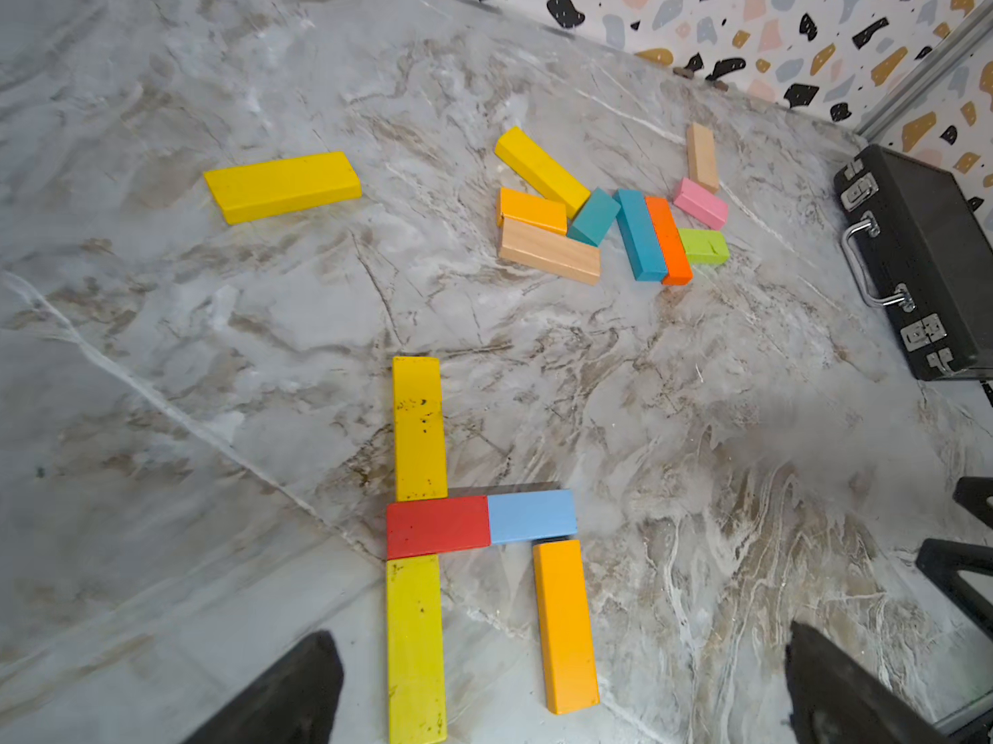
gap fingertips the orange block @ [564, 625] - 20.0 centimetres.
